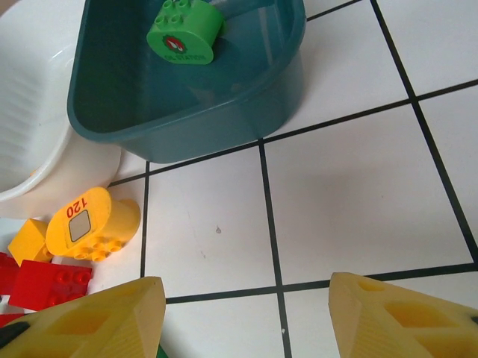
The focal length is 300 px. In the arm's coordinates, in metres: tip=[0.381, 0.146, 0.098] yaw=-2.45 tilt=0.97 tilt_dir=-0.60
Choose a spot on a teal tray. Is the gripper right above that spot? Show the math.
Teal tray: at (196, 121)
Going straight down, the gripper lands at: (303, 303)
Offset right in the picture ≈ -0.037 m
Offset up in the picture ≈ 0.094 m
Picture right, in the arm's axes = (cos(yaw), sin(yaw)) = (cos(-2.45), sin(-2.45)) = (-0.770, -0.638)
Picture up, in the arm's axes = (-sin(yaw), cos(yaw)) = (0.638, -0.770)
Move = offset right × picture right + offset up × picture up = -0.037 × (-0.770, -0.638) + 0.094 × (0.638, -0.770) = (0.088, -0.049) m
Target = tip + move = (0.381, 0.146) + (0.088, -0.049) = (0.469, 0.097) m
Distance to move = √(0.088² + (-0.049)²) = 0.101 m
Lined up (within 0.02 m)? 0.101 ≥ 0.02, so no
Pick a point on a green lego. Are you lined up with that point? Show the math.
Green lego: at (187, 26)
Going straight down, the gripper lands at: (303, 303)
Offset right in the picture ≈ -0.057 m
Offset up in the picture ≈ 0.198 m
Picture right, in the arm's axes = (cos(yaw), sin(yaw)) = (cos(-2.45), sin(-2.45)) = (-0.770, -0.638)
Picture up, in the arm's axes = (-sin(yaw), cos(yaw)) = (0.638, -0.770)
Move = offset right × picture right + offset up × picture up = -0.057 × (-0.770, -0.638) + 0.198 × (0.638, -0.770) = (0.170, -0.116) m
Target = tip + move = (0.381, 0.146) + (0.170, -0.116) = (0.551, 0.030) m
Distance to move = √(0.170² + (-0.116)²) = 0.206 m
Lined up (within 0.02 m)? 0.206 ≥ 0.02, so no
